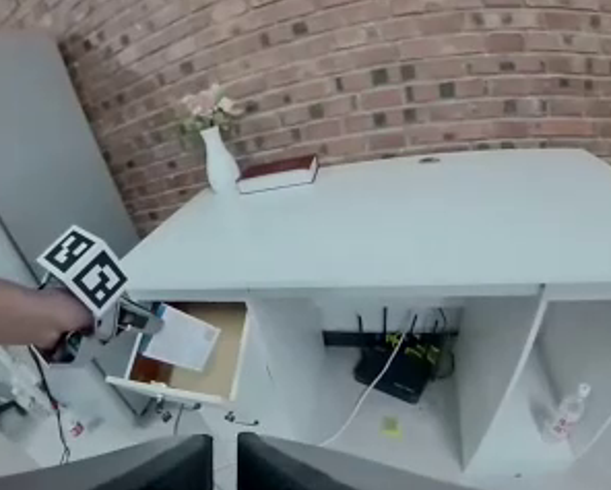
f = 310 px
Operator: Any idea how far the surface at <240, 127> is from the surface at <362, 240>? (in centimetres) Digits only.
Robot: 68.8
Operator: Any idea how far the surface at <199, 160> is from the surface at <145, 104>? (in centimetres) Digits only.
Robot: 31.2
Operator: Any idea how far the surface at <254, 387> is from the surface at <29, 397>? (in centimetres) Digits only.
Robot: 148.8
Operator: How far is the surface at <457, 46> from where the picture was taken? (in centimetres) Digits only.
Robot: 90.2
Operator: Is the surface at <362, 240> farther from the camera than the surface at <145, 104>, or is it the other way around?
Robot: surface at <145, 104>
